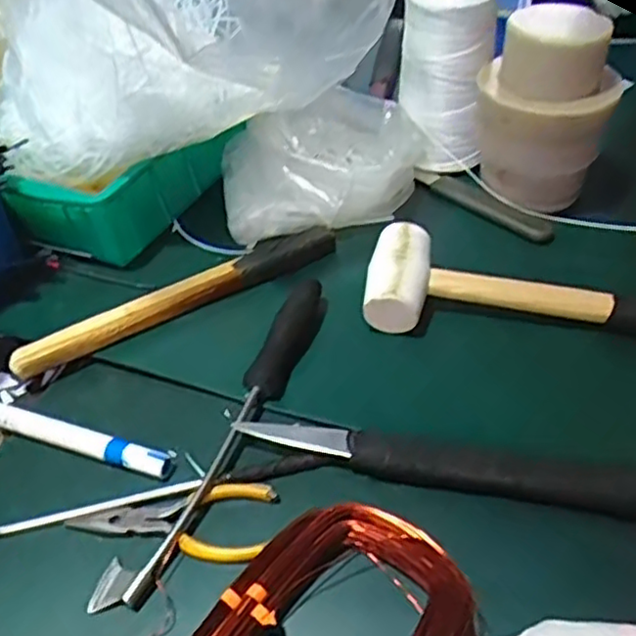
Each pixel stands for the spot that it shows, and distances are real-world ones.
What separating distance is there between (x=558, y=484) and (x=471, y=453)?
0.05 metres

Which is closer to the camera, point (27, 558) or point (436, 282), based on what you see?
point (27, 558)

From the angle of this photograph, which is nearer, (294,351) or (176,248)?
(294,351)

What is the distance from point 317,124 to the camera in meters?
0.63

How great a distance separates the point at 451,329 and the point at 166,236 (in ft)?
0.88

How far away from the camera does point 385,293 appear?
0.48 m

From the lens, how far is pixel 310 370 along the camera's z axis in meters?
0.50

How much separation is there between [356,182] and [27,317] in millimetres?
287

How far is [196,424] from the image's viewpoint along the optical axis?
458 mm

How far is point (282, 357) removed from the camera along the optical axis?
482 mm

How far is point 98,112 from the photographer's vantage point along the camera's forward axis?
51.4 cm

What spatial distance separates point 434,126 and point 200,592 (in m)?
0.44

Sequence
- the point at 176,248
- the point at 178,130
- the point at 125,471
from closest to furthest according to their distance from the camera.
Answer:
the point at 125,471 < the point at 178,130 < the point at 176,248

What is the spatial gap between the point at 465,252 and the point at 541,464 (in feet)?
0.90

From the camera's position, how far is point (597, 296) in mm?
479

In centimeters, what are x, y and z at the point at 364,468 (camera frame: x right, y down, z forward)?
(2.8, 9.1, 41.6)

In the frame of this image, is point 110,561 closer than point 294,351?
Yes

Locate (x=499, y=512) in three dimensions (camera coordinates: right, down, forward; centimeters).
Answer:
(10.6, 11.4, 39.9)

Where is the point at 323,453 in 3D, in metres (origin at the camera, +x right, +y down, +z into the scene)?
(0.003, 0.083, 0.422)

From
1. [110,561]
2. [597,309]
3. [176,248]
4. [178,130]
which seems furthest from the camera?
[176,248]

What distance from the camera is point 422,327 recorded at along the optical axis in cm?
49.5

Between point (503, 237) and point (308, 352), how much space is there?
21.2cm

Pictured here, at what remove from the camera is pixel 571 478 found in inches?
15.44
